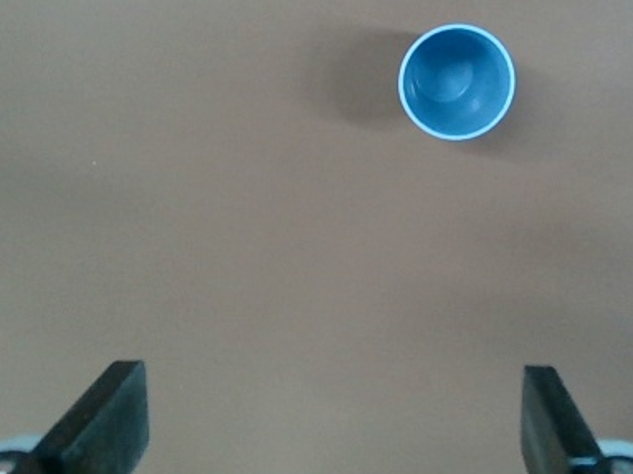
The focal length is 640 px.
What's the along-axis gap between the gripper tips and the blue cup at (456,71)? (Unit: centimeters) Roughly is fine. Around 38 centimeters
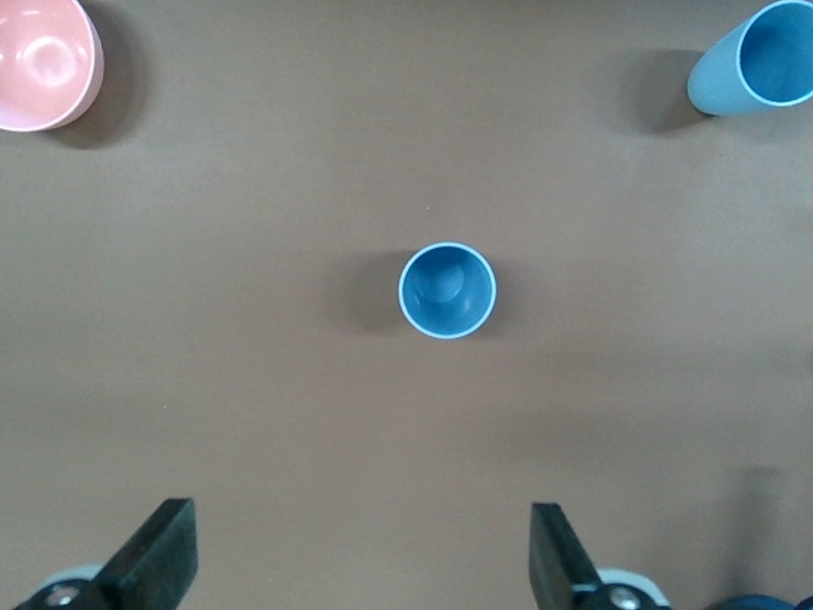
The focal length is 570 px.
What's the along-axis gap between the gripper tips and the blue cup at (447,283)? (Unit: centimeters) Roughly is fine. Around 40 centimeters
